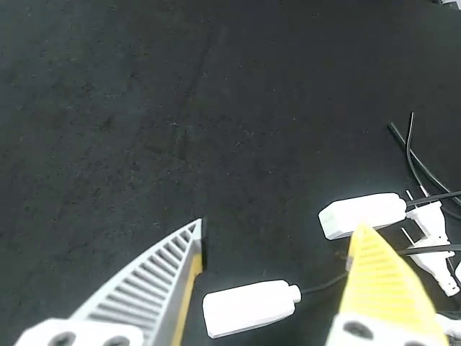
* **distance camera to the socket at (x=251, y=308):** 17 cm.
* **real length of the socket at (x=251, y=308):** 6 cm.
